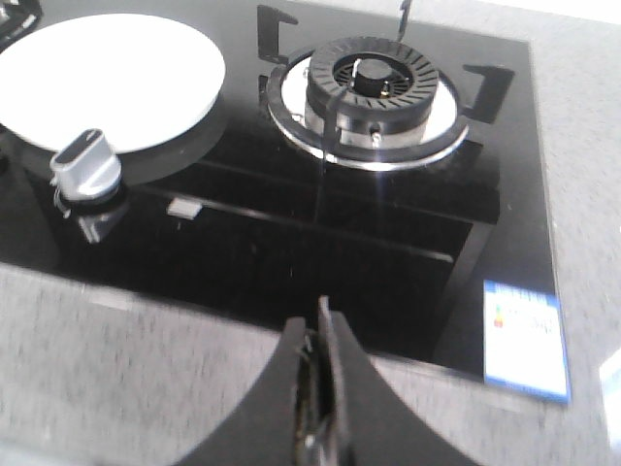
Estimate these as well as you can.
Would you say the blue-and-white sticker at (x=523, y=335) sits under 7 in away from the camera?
no
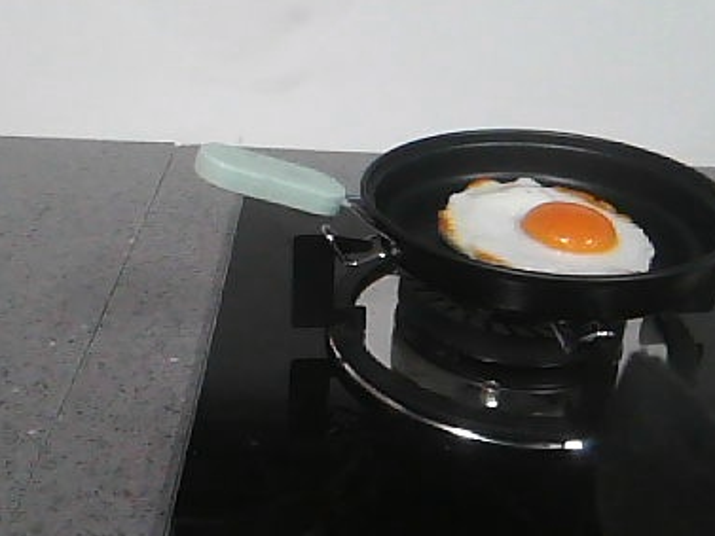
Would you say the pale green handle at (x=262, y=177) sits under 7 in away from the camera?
no
